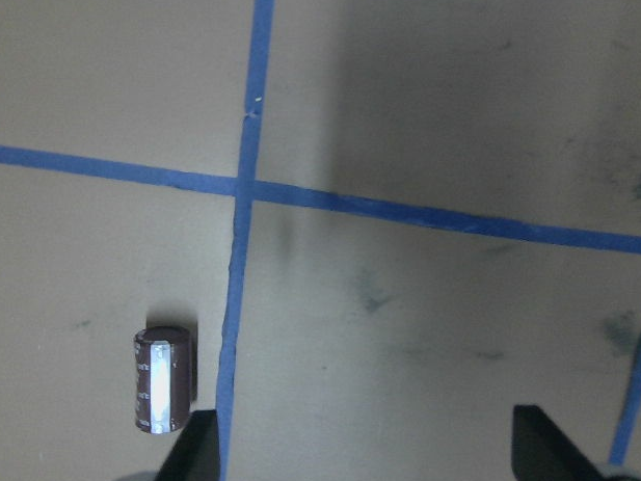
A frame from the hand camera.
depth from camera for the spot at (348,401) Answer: 28.5 cm.
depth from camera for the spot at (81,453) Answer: 29.3 cm.
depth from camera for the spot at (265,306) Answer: 27.5 cm.
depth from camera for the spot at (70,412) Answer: 28.8 cm.
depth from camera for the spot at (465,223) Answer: 26.6 cm.
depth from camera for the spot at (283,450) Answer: 29.1 cm.
